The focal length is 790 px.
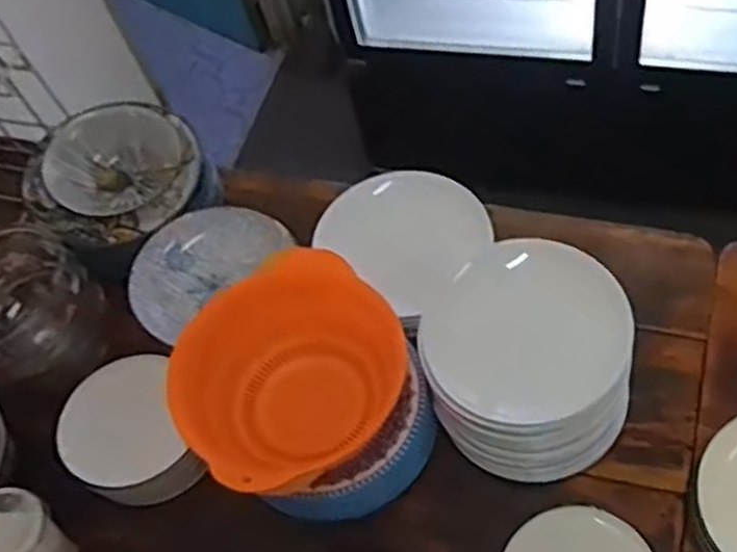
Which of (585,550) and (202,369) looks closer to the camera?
(585,550)

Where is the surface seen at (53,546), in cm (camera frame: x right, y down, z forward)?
(-31.7, 28.2, 84.1)

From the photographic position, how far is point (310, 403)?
846 millimetres

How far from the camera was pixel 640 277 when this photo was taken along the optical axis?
3.195 ft

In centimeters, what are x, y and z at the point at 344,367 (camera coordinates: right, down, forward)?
(-2.2, 10.1, 84.8)

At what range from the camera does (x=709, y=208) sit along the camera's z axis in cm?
171.2

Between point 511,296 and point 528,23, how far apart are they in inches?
40.22

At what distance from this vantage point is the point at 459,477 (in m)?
0.823

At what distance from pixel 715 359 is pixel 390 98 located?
1.237 m

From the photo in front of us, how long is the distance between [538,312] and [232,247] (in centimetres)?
40.6

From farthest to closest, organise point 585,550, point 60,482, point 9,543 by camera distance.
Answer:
point 60,482
point 9,543
point 585,550

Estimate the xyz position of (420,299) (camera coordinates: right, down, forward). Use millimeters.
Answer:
(60, 29, 867)

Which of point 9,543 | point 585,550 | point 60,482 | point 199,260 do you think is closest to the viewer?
point 585,550

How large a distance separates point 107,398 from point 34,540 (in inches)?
7.54

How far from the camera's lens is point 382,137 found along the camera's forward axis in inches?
78.81

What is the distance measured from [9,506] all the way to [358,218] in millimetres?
491

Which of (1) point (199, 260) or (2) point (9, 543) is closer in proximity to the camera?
(2) point (9, 543)

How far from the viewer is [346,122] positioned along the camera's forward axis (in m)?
2.056

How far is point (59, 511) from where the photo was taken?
0.924 m

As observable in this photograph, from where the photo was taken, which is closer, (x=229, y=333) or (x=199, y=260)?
(x=229, y=333)

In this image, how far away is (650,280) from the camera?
969 mm

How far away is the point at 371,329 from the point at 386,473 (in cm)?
15.4

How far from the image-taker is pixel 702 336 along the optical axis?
0.906 meters
